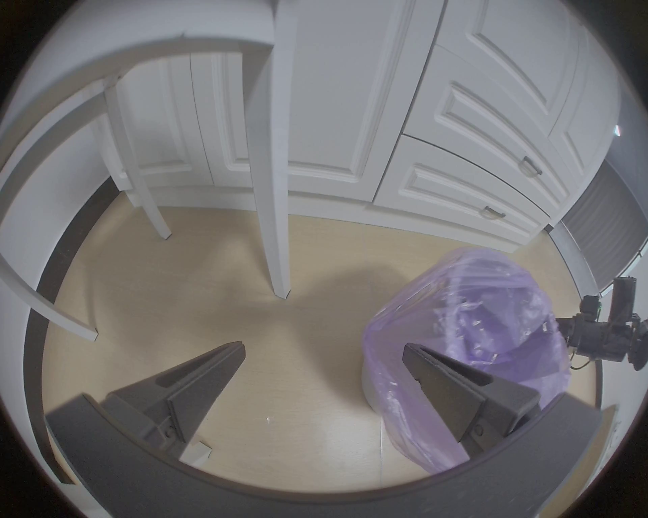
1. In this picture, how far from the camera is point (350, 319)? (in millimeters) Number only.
333
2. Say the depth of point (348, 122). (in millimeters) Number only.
273
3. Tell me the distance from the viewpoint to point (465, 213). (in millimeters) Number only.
435
